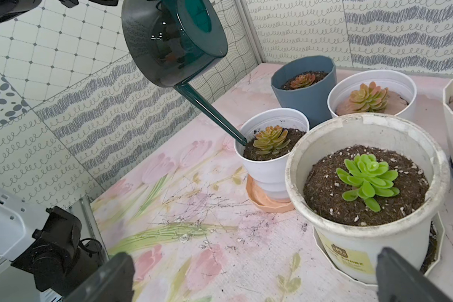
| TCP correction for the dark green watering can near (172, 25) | 12.0 centimetres to the left, 3.2 centimetres up |
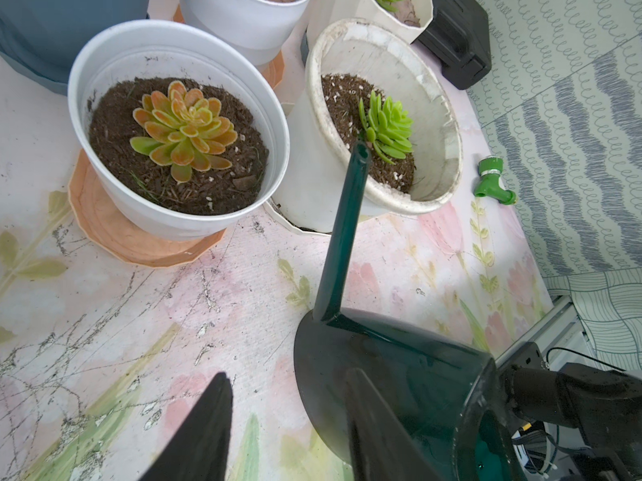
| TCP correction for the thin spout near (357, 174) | 4.3 centimetres to the right, 4.0 centimetres up |
